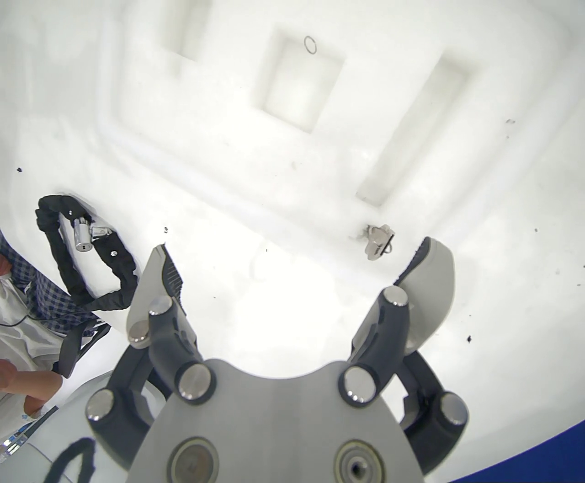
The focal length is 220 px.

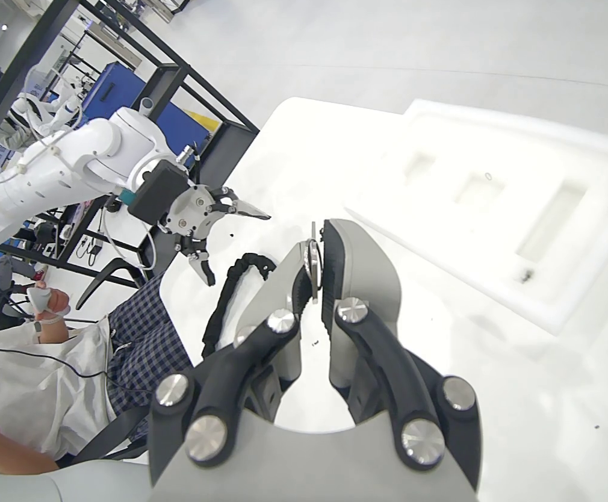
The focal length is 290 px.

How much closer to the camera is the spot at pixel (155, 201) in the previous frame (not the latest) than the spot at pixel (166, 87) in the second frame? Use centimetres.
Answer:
66.0 cm.
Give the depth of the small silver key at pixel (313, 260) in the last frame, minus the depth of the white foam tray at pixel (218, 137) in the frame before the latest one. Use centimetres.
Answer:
-5.6 cm.
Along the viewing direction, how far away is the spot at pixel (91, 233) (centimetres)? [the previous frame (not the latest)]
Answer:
28.5 cm.
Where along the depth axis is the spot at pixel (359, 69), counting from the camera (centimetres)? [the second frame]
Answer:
151.9 cm.
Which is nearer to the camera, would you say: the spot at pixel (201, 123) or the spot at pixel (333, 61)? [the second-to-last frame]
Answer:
The spot at pixel (333, 61).
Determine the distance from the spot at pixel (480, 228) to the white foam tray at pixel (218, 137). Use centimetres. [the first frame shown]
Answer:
21.7 cm.
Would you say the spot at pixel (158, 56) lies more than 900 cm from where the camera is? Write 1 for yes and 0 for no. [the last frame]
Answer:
0
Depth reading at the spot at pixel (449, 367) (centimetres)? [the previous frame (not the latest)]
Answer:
21.8 cm.
